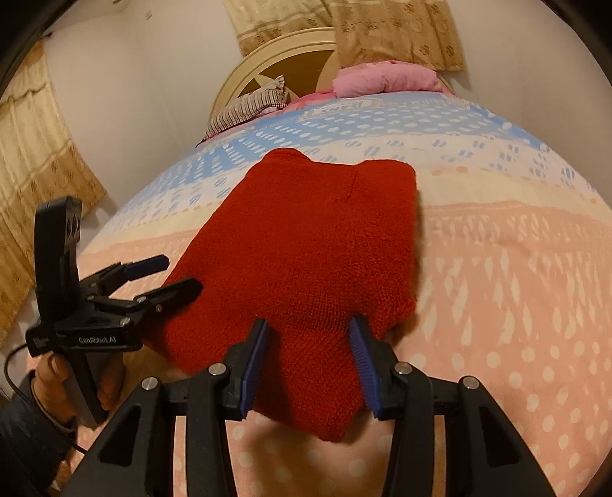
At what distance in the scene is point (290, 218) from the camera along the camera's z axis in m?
0.182

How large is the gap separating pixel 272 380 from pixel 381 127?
0.495 metres

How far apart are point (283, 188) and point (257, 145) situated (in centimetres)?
46.8

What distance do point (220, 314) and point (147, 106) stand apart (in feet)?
8.193

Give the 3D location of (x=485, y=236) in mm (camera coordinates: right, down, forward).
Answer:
(145, -23, 152)

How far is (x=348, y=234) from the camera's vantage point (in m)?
0.150

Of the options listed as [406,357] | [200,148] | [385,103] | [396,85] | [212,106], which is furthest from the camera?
[212,106]

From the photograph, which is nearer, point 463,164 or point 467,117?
point 463,164

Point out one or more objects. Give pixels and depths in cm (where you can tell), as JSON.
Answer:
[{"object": "cream headboard", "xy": [275, 54]}, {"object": "pink pillow", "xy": [386, 78], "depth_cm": 79.4}, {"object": "striped pillow", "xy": [249, 103], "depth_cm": 124.5}]

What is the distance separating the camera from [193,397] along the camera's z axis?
2.28 inches

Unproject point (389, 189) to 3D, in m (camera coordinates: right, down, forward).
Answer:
(0.068, -0.061, 0.180)

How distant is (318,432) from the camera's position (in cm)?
9.0

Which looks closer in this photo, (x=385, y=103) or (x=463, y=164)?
(x=463, y=164)

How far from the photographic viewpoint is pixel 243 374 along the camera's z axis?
0.241 ft

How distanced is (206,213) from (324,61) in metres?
1.501

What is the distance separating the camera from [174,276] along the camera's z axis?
17.7 centimetres

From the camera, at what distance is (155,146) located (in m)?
1.676

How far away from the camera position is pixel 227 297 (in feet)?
0.487
